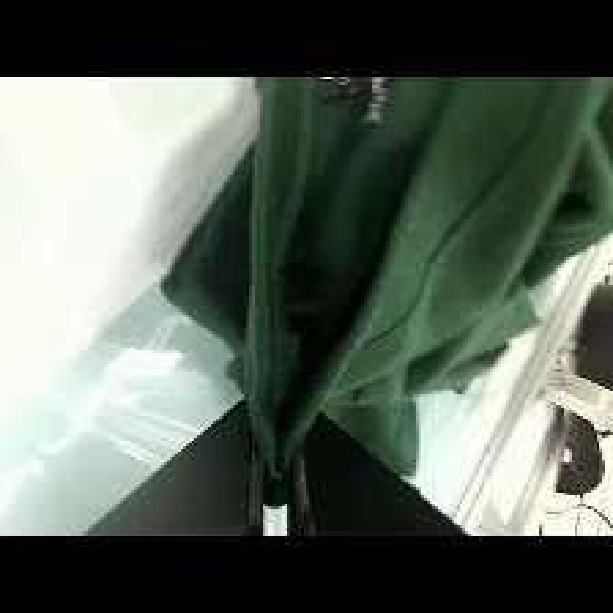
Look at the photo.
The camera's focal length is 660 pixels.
As seen in the photo, which lies farther from the camera: the surface at 565,305 or the surface at 23,195?
surface at 565,305
Tell me how far into the scene the surface at 529,521 sits, measured from the camera. [meters] Leave out the unit.
0.605
what's the real distance the surface at 551,417 to the surface at 565,305
[meters] Leave out the unit.
0.106
How far is the surface at 529,521 located from the surface at 493,499? [meters] Leave out the unit.
0.115
Along the viewing direction, how far away is the surface at 589,362? [meters] Leave out the unit.
0.595
How far off is the surface at 154,310 from the surface at 23,195? [meters] Leave out the unit.
0.059
